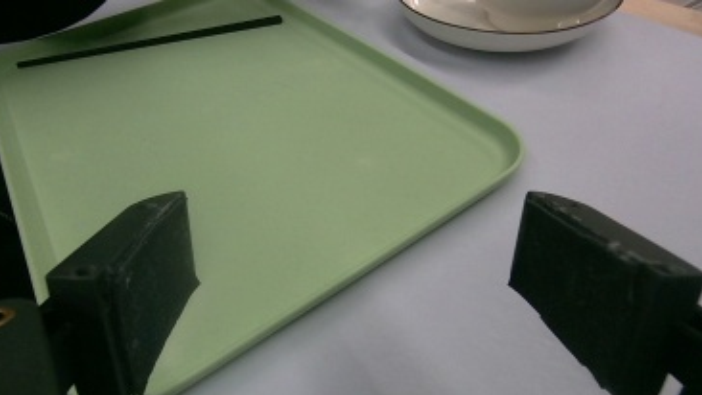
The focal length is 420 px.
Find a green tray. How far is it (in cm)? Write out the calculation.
Position in the image: (325, 154)
Endpoints: (30, 261), (365, 45)
Apparent span = √((365 − 30)² + (261 − 45)²) = 399 px
Real span ≈ 27.4 cm
Distance from the camera = focal length × real span / apparent span = 420 × 27.4 / 399 = 28.8 cm
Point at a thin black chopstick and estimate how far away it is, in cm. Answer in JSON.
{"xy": [267, 22], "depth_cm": 38.8}
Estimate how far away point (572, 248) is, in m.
0.08
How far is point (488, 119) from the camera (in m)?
0.26
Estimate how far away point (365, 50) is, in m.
0.33
